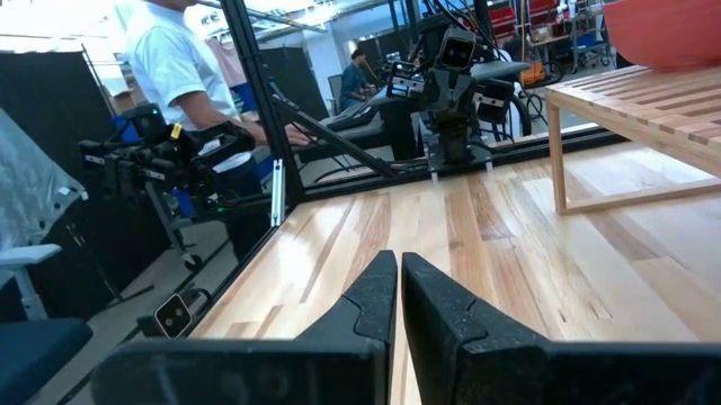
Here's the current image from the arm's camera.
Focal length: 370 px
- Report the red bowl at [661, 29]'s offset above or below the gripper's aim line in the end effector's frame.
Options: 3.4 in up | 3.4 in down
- 3.4 in up
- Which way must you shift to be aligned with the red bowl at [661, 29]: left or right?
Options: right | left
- right
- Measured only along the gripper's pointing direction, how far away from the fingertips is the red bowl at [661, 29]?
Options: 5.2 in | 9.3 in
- 9.3 in
